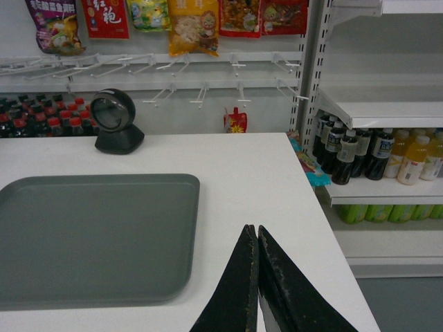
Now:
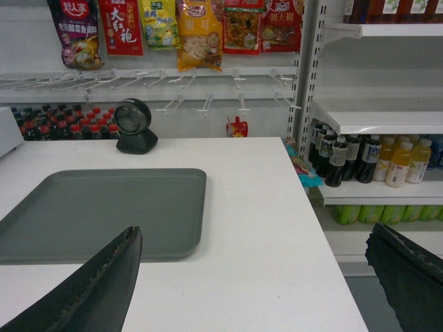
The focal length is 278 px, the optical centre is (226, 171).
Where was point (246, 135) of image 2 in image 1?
[245, 128]
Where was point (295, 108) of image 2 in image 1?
[300, 99]
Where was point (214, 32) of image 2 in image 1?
[209, 11]
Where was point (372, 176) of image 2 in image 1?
[383, 173]
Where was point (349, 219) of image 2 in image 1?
[356, 218]
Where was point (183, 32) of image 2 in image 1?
[174, 11]
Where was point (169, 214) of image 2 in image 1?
[153, 236]
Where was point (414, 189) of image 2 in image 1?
[428, 187]
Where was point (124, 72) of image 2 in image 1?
[108, 58]
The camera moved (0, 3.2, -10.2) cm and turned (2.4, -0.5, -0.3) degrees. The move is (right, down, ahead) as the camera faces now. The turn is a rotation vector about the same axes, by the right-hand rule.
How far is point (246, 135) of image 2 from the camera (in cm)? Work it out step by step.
In image 1: (245, 128)
Lens distortion: small
Corrected for the turn = (245, 128) rotated by (-2.4, 0.5, 0.3) degrees = (248, 140)
Disparity in y = 140 - 135 = 5 px, too small to triangulate
Depth by eye ≈ 122.1 cm
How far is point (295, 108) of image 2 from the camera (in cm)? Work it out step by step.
In image 1: (300, 99)
Lens distortion: small
Corrected for the turn = (300, 99) rotated by (-2.4, 0.5, 0.3) degrees = (302, 112)
Disparity in x = 302 - 295 = 7 px, too small to triangulate
Depth by eye ≈ 124.1 cm
